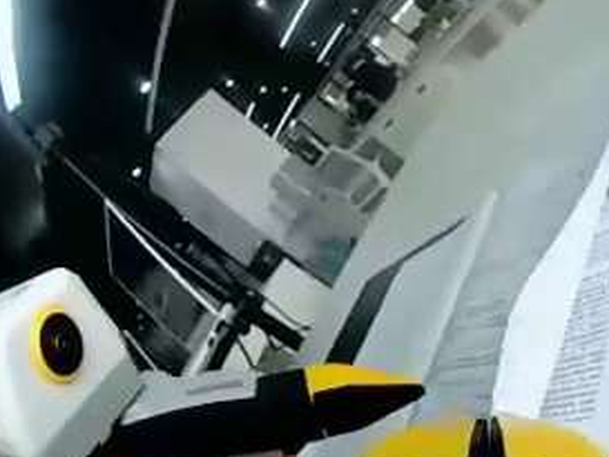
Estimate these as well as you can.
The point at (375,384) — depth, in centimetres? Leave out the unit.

18.6

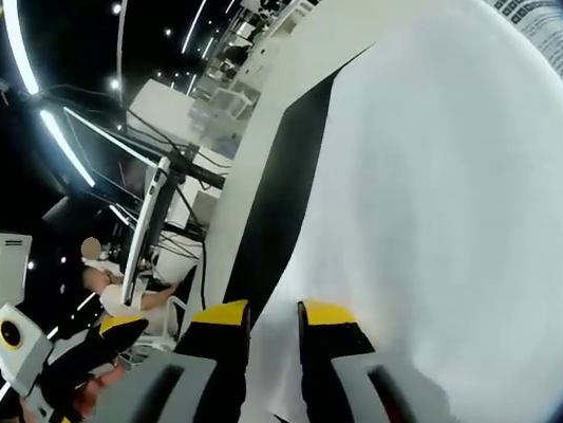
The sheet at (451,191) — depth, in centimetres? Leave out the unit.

7.2

